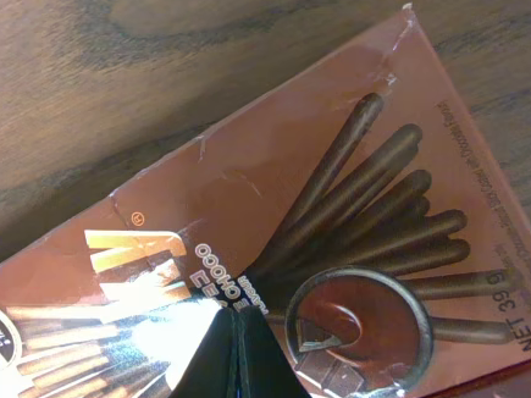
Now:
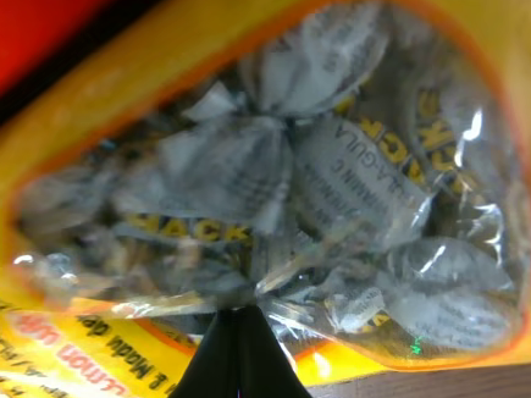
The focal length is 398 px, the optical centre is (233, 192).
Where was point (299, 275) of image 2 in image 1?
out of view
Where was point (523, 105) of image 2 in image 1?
out of view
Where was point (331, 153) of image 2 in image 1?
out of view
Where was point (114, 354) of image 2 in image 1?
out of view
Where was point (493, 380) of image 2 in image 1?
out of view
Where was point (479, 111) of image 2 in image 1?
out of view
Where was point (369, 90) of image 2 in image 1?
out of view
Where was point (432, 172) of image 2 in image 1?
out of view
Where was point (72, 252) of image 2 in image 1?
out of view
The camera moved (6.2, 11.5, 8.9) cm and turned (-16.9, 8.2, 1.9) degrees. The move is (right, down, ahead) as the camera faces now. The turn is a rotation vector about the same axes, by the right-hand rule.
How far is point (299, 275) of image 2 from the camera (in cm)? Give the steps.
Same point in image 1: out of view, so can't triangulate
Estimated depth ~ 7.5 cm
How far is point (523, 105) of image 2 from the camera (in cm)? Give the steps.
Same point in image 1: out of view, so can't triangulate
Estimated depth ~ 5.8 cm
